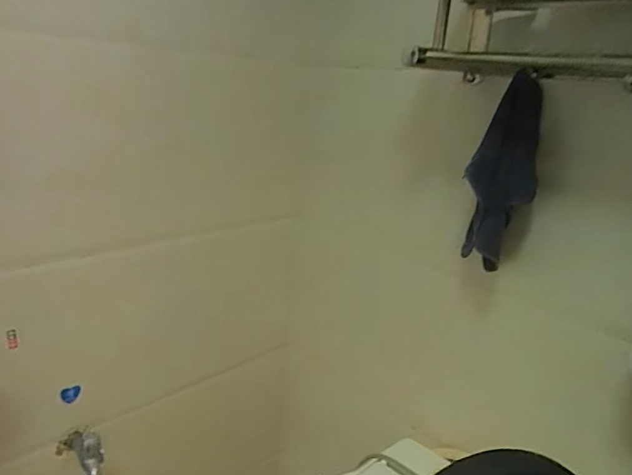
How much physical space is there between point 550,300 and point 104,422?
738 millimetres

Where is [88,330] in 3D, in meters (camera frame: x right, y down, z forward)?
(-0.352, 0.145, 0.733)

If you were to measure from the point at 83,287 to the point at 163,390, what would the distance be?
10.40 inches

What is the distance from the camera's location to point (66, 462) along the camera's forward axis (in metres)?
0.787

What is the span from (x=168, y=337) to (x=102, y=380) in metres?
0.125

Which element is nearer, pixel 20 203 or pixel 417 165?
pixel 20 203

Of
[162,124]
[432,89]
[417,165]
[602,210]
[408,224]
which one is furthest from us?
[417,165]

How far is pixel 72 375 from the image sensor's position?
29.34 inches

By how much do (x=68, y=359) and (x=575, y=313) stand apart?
0.741 m

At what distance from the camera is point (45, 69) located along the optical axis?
21.97 inches

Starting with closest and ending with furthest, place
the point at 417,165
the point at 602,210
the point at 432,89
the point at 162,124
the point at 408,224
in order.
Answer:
the point at 602,210 < the point at 432,89 < the point at 408,224 < the point at 162,124 < the point at 417,165

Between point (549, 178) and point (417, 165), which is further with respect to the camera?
point (417, 165)

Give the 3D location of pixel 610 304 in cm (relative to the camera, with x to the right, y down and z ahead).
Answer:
(37.1, 8.4, 59.6)

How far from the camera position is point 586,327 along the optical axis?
0.623 metres

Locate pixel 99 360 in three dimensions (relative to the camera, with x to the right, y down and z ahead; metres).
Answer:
(-0.350, 0.200, 0.766)

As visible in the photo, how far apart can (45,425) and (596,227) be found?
84.6 centimetres

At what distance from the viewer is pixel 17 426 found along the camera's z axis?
27.63 inches

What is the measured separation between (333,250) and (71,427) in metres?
0.524

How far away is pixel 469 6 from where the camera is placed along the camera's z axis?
60.4 centimetres

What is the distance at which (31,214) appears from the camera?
2.052ft

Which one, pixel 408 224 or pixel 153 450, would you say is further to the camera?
pixel 153 450

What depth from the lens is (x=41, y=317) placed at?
0.684 m

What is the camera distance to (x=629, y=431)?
61.8cm
